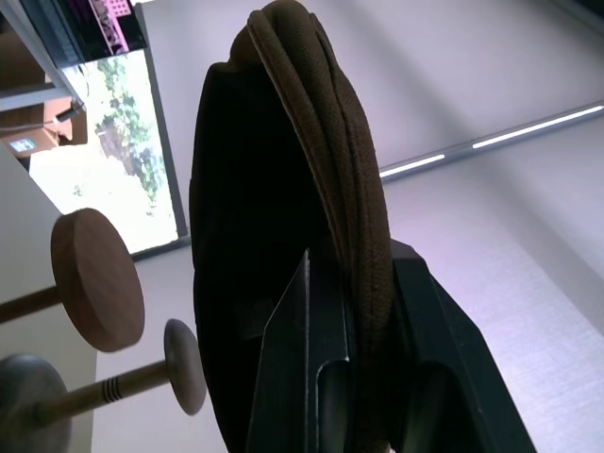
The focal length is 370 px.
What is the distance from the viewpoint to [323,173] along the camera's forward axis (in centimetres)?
7.1

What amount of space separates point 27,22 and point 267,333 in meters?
1.267

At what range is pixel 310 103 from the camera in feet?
0.251

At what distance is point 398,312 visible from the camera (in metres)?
0.061

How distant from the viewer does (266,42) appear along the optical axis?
8.4cm

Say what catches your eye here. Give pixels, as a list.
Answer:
- brown cap (284, 188)

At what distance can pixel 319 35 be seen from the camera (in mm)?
87

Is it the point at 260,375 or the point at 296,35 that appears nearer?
the point at 260,375

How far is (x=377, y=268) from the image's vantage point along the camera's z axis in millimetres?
66

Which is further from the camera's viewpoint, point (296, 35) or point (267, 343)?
point (296, 35)

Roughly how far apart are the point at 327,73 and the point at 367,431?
0.233ft

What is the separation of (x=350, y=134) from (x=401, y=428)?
52mm

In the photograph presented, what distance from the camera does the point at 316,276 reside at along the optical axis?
68mm

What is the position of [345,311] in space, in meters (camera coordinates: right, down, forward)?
(0.008, 0.014, 0.063)

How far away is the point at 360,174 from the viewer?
69 millimetres

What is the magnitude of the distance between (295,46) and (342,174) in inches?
1.35

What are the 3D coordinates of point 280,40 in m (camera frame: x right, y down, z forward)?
(-0.004, -0.043, 0.086)

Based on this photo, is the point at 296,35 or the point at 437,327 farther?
the point at 296,35
